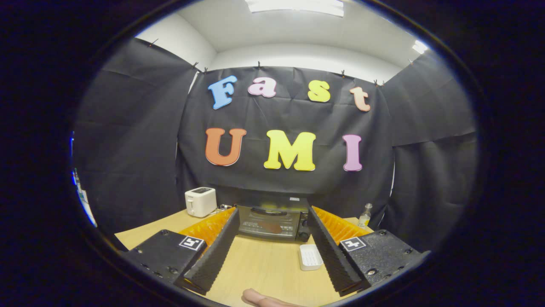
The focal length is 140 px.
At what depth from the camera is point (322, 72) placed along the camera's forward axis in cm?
102.7

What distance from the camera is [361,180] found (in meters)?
0.888

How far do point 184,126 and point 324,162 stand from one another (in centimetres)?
113.8

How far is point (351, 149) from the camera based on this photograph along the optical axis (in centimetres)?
91.8

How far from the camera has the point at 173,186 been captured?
0.838 metres

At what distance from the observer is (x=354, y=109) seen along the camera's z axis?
3.169 feet

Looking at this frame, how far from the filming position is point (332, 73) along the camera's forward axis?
40.37 inches

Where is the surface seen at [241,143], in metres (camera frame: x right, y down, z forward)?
(-0.248, -0.105, 0.958)

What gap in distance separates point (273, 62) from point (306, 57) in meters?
0.390

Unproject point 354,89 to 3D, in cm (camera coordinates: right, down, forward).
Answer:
(73.5, -72.1, 99.0)

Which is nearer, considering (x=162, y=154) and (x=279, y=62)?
(x=162, y=154)

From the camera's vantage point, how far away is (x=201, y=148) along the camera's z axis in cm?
94.4

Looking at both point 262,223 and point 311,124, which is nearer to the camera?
point 262,223

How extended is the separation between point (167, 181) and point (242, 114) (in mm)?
840

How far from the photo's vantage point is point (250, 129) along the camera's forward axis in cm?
97.3

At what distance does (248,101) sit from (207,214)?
0.978m

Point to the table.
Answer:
[264, 268]

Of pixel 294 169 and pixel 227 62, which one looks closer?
pixel 294 169
